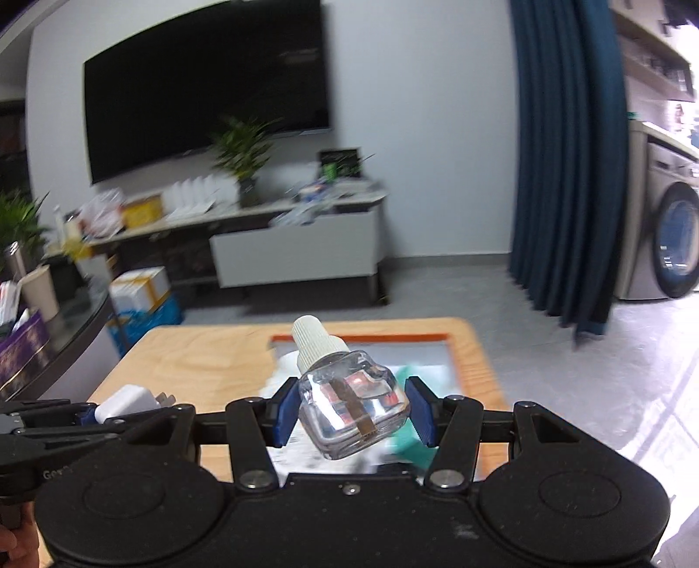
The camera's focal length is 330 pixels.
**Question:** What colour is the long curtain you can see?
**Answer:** The curtain is dark blue.

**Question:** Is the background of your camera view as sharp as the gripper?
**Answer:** No, it's slightly blurry.

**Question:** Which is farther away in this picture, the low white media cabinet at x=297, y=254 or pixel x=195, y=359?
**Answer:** the low white media cabinet at x=297, y=254

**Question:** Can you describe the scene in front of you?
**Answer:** My gripper is holding a small clear bottle with a pale, ribbed top above a light wooden table, where a box with an orange rim sits. Behind it are a wall-mounted screen, a cluttered low cabinet with a plant and a long curtain. A front-loading washing machine stands at the right.

